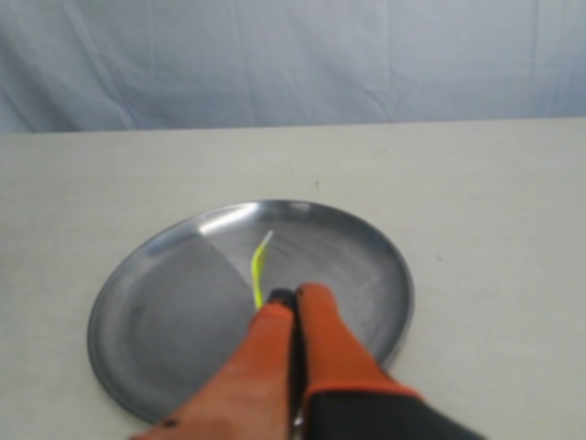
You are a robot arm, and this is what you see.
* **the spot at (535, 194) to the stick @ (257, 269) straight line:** 299 mm.
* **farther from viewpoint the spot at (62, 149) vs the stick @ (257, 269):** The spot at (62, 149).
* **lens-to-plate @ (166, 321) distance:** 368 mm.
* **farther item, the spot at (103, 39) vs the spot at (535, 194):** The spot at (103, 39).
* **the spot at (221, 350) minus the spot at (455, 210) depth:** -126 mm.
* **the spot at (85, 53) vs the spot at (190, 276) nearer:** The spot at (190, 276).
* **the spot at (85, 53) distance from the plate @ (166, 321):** 681 mm.
